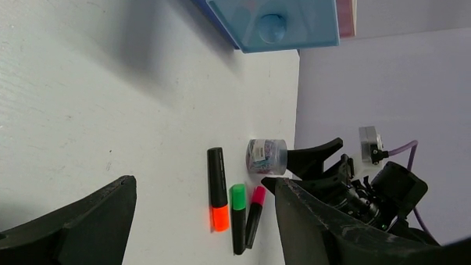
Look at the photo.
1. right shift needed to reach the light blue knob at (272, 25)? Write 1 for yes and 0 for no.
1
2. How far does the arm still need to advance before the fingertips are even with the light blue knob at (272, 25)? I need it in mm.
Still 112mm.
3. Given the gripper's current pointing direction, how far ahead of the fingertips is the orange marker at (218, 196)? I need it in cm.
The orange marker at (218, 196): 11.4cm.
